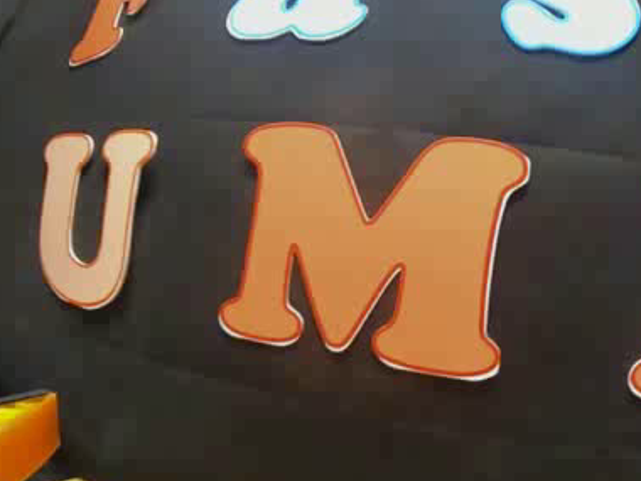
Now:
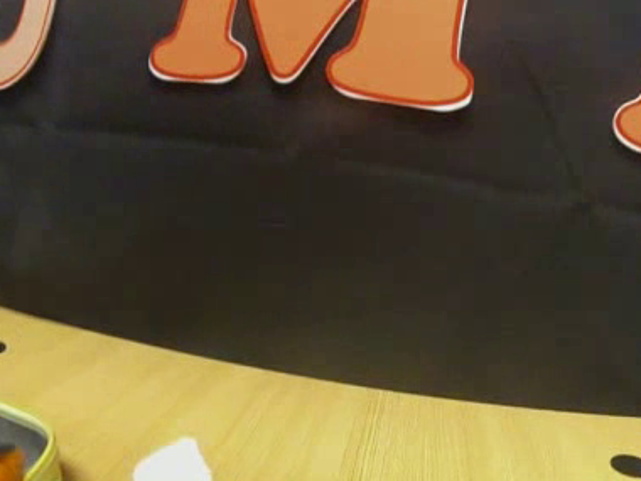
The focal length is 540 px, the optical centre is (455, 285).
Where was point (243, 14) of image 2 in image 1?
[297, 283]
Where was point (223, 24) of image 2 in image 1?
[281, 291]
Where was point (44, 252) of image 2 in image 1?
[132, 452]
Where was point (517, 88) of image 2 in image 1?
[540, 350]
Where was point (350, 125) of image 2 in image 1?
[396, 385]
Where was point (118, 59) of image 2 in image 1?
[192, 300]
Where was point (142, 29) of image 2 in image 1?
[210, 275]
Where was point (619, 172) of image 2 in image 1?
[636, 419]
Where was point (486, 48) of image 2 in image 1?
[510, 316]
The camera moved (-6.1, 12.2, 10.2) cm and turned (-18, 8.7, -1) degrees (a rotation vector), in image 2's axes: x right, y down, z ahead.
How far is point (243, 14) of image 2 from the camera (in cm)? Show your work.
Match in image 1: (297, 283)
Lens distortion: too large to triangulate
Depth by eye ≈ 49.0 cm
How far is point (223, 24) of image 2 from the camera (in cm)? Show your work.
Match in image 1: (281, 291)
Lens distortion: too large to triangulate
Depth by eye ≈ 49.1 cm
